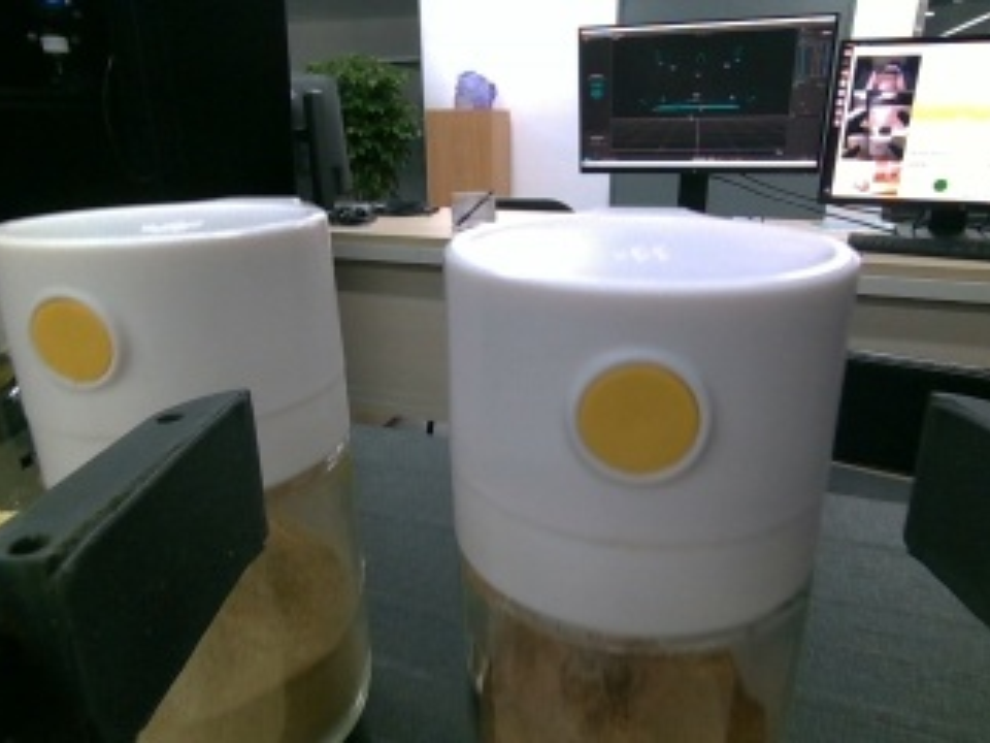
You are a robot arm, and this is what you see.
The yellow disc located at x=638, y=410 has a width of 0.014 m.
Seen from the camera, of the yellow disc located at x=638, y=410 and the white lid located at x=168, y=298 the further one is the white lid.
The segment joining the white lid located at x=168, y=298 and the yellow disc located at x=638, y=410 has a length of 0.077 m.
